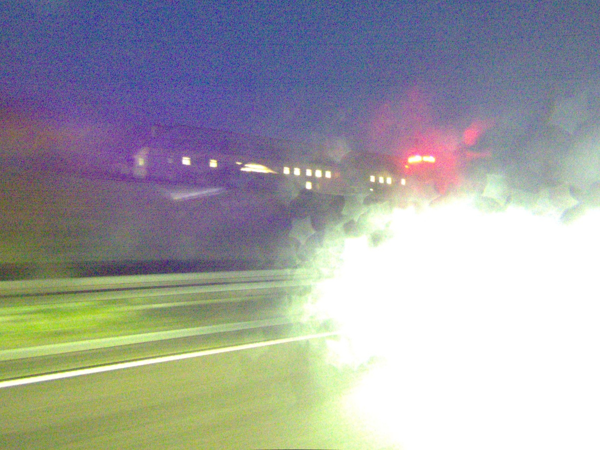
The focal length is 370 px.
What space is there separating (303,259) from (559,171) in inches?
414

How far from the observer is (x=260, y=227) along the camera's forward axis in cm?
721

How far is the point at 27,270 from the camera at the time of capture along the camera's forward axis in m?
5.31

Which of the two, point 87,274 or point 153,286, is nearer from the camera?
point 153,286

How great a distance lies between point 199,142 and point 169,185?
890 millimetres

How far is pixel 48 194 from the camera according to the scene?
17.9 ft

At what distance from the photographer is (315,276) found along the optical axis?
21.9ft

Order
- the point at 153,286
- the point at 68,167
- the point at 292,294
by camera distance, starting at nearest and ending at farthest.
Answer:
the point at 153,286
the point at 68,167
the point at 292,294

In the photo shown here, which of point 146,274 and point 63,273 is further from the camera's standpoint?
point 146,274

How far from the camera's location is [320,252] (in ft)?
26.2

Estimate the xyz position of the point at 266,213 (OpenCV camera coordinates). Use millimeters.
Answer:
(-665, -213, 7286)

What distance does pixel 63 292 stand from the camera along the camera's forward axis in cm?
466

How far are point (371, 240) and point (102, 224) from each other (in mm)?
5614

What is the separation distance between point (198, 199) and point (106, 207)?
147 cm

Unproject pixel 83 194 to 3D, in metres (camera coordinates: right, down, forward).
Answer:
(-3.33, -0.46, 5.66)

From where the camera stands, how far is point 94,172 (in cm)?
574

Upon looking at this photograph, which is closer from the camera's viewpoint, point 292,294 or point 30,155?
point 30,155

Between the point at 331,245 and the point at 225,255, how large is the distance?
2441mm

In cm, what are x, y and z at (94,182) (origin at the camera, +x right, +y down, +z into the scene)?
(-321, -64, 575)

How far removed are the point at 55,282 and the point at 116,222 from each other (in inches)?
59.4

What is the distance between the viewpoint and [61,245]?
218 inches

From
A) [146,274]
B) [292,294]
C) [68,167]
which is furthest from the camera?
[292,294]

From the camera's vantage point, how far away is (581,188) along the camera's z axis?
43.8 ft
